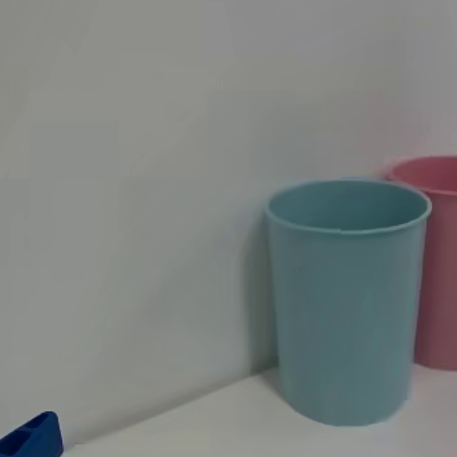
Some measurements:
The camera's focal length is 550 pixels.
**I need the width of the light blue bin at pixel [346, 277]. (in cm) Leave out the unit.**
14.5

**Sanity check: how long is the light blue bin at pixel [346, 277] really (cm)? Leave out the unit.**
26.9

